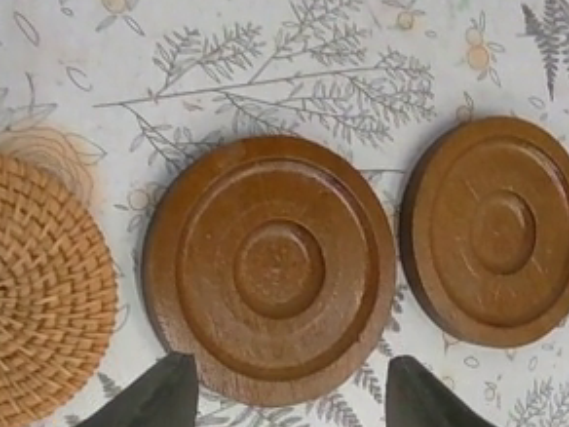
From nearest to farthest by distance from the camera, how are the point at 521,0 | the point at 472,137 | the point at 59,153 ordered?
1. the point at 59,153
2. the point at 472,137
3. the point at 521,0

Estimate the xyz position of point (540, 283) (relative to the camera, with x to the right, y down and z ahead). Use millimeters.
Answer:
(124, 34, 363)

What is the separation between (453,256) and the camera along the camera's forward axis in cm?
34.3

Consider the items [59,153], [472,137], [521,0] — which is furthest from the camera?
[521,0]

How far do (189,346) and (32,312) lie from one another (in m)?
0.06

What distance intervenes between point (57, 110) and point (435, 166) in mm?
161

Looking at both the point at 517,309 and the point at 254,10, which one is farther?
the point at 517,309

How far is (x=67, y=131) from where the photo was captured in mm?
284

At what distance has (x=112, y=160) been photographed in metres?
0.29

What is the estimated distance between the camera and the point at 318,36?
330 millimetres

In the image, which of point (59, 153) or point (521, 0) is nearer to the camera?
point (59, 153)

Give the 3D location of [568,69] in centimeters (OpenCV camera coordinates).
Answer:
(14.5, -7.3, 38.9)

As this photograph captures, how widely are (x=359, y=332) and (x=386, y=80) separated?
0.371ft

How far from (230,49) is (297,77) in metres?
0.03

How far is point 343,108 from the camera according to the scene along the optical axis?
1.093ft

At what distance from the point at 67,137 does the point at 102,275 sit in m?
0.05

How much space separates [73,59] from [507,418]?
0.26 meters

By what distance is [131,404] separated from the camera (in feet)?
0.37

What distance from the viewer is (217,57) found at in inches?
12.21

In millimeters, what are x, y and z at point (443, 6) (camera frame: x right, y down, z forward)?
(74, -96, 359)

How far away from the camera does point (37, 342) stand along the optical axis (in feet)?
0.88

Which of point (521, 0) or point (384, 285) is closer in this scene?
point (384, 285)

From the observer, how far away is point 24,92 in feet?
0.91
